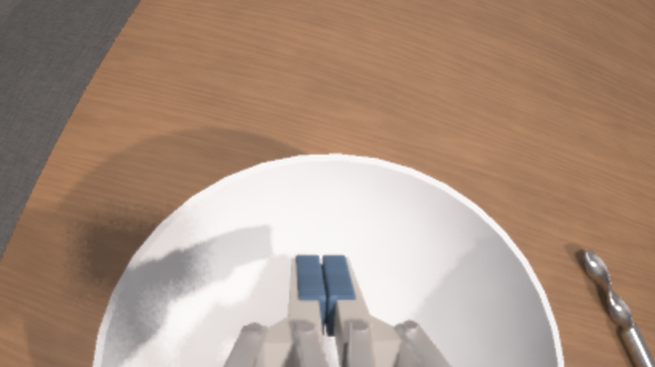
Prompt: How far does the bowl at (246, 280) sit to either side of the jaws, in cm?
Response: 3.1 centimeters to the left

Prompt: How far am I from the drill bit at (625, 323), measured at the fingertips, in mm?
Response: 196 millimeters

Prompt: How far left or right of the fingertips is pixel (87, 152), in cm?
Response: 12.5 centimeters to the left

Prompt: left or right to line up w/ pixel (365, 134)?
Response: Right

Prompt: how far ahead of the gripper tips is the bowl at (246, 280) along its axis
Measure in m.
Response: 0.029 meters

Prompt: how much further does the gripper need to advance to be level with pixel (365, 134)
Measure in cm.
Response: 10.8 centimeters

